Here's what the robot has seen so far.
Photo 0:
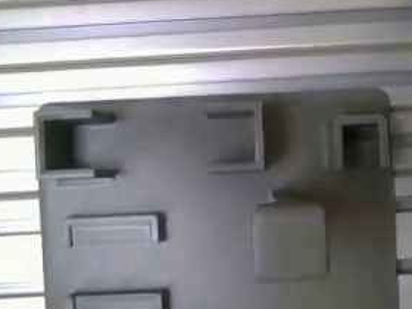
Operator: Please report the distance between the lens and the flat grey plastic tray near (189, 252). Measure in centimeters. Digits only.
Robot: 35.5
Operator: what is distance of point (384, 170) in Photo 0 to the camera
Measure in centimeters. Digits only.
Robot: 34.7
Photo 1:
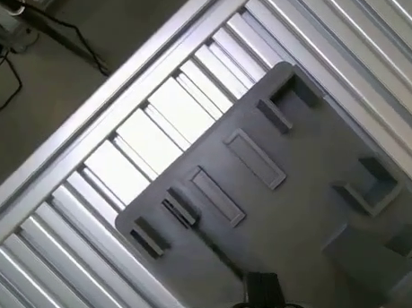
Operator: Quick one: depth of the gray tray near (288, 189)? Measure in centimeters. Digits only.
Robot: 29.7
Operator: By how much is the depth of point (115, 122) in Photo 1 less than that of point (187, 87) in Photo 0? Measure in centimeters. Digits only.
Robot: 4.9
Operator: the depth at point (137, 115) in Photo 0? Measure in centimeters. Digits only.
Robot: 36.4
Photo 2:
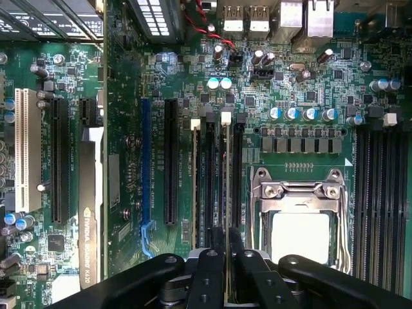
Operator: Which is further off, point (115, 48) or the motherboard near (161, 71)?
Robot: motherboard near (161, 71)
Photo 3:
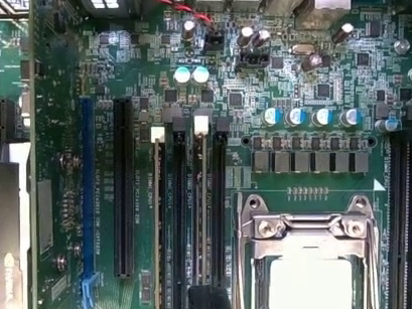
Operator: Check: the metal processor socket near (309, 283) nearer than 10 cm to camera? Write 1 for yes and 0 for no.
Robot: 0
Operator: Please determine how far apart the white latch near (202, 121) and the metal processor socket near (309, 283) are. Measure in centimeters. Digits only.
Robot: 9.9
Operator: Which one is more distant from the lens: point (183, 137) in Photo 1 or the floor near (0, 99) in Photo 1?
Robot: floor near (0, 99) in Photo 1
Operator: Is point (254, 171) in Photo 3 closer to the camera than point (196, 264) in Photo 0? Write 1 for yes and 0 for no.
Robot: 1
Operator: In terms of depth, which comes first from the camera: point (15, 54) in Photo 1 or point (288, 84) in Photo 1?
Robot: point (288, 84) in Photo 1
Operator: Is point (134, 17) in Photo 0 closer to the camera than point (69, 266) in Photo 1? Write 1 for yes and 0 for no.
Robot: 0
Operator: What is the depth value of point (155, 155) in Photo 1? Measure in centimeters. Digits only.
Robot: 31.7
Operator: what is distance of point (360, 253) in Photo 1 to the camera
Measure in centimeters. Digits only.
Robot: 22.8
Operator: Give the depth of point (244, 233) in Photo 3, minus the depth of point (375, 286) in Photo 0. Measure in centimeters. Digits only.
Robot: -14.0
